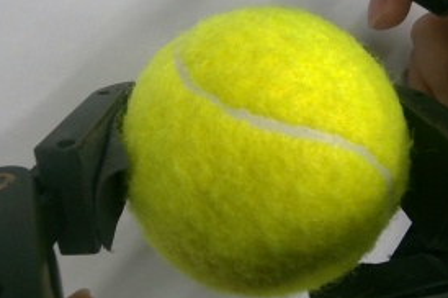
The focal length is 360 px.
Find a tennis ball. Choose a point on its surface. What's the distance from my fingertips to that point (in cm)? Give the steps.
Where the fingertips would meet: pixel (254, 114), depth ~ 10.8 cm
Tennis ball: pixel (265, 138), depth ~ 5.5 cm
Forward = object depth - fingertip depth = 5.5 - 10.8 = -5.3 cm
Right of the fingertips ~ -0.1 cm
Down from the fingertips ~ 0.6 cm
Total distance = sqrt(forward**2 + right**2 + down**2) = sqrt((-5.3)**2 + (-0.1)**2 + 0.6**2) = 5.3 cm
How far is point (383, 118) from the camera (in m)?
0.06
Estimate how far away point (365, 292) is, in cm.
10.0
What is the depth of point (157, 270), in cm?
14.5
